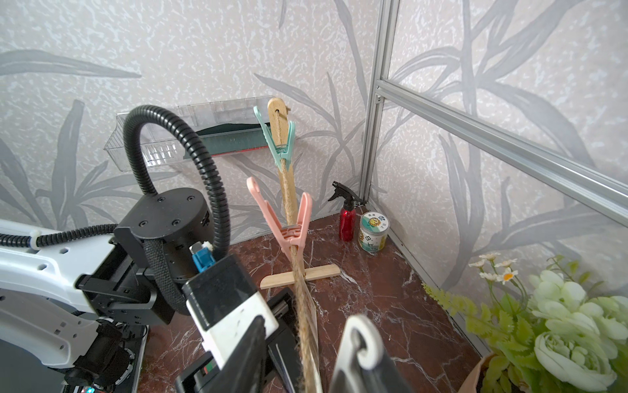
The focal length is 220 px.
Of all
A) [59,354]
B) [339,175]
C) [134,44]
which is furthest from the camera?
[339,175]

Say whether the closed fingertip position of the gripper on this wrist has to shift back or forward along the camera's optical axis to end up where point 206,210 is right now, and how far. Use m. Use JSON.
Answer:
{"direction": "forward", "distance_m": 0.086}

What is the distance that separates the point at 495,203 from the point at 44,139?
3.058 ft

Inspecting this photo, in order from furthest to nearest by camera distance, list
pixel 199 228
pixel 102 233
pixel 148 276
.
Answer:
1. pixel 102 233
2. pixel 148 276
3. pixel 199 228

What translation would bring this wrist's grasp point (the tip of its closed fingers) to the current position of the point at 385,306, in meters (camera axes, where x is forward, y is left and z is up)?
(0.461, -0.199, -0.206)

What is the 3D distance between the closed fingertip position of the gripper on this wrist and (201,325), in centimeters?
5.1

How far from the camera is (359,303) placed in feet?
1.854

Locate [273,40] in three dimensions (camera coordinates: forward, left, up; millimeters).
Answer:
(503, 76, 335)

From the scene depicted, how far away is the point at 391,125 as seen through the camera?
0.639 meters

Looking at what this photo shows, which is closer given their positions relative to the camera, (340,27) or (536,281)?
(536,281)

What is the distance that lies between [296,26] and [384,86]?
0.262m

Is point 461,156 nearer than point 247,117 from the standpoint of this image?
Yes

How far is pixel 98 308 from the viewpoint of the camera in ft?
0.679

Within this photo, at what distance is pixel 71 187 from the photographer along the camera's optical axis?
544 millimetres

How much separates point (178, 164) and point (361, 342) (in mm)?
648

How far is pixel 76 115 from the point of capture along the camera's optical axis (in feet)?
1.538

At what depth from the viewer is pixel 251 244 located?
0.721 metres

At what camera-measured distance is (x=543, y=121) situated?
0.322 m

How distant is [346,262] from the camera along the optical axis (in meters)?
0.654

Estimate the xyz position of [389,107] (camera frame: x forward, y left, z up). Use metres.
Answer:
(0.624, -0.235, 0.238)

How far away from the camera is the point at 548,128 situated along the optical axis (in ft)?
1.051

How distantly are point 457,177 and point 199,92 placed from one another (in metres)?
0.609

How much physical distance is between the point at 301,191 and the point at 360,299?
373 mm

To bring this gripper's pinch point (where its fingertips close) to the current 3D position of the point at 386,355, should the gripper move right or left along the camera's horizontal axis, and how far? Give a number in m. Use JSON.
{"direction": "right", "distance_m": 0.025}

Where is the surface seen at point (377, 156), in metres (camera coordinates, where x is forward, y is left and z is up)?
(0.736, -0.237, 0.129)

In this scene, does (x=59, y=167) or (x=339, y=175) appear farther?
(x=339, y=175)

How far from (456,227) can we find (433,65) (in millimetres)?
337
